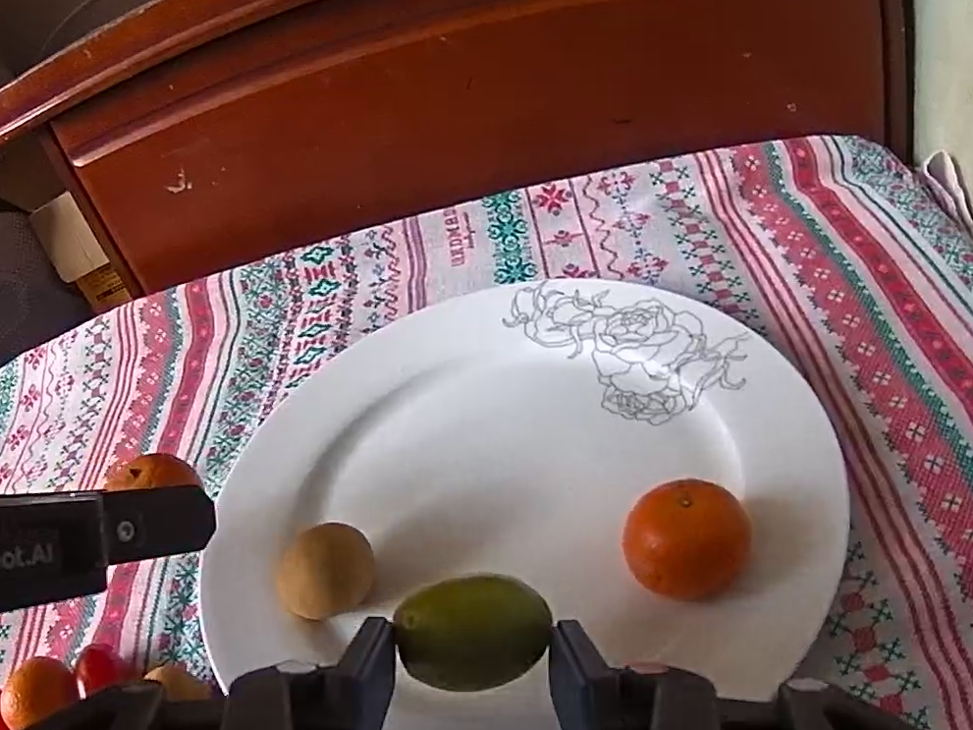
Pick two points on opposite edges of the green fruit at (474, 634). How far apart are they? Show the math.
Actual size ~ 2.3 cm
Edge pixels: (465, 576), (483, 689)
Size in the image = sqrt((483 - 465)**2 + (689 - 576)**2) = 114 px
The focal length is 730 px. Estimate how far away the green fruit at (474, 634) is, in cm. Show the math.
Distance from the camera = focal length * actual size / size in the image = 730 * 2.3 / 114 = 14.7 cm
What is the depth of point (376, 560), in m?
0.229
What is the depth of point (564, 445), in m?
0.243
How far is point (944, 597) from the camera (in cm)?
16.7
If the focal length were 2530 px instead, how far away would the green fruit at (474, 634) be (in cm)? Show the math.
Distance from the camera = focal length * actual size / size in the image = 2530 * 2.3 / 114 = 51.0 cm
